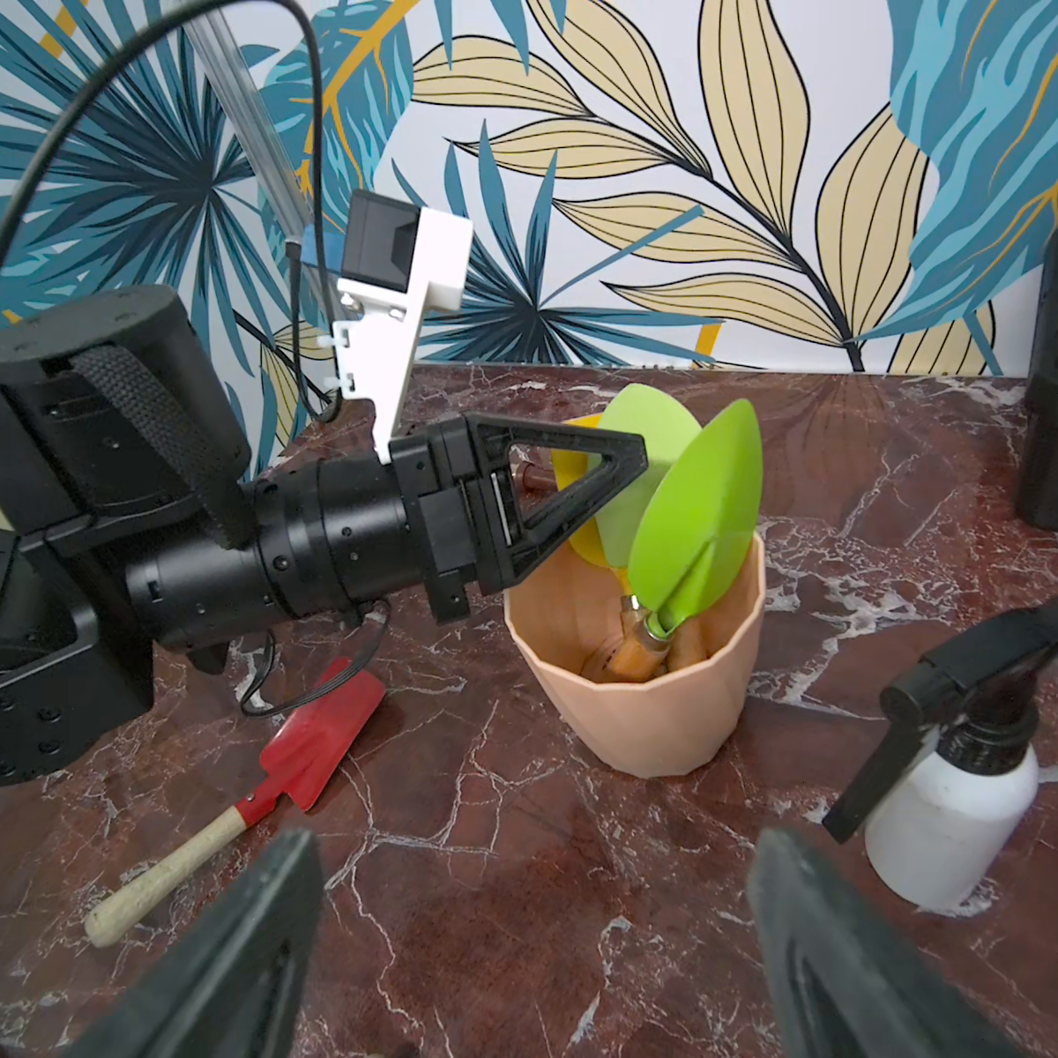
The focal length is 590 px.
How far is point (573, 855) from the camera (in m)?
0.34
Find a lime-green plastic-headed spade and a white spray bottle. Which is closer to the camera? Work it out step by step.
Lime-green plastic-headed spade: pixel (704, 509), depth ≈ 26.1 cm
White spray bottle: pixel (945, 784), depth ≈ 22.3 cm
Depths: 22.3 < 26.1
Answer: white spray bottle
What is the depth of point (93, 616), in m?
0.20
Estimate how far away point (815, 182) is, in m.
0.52
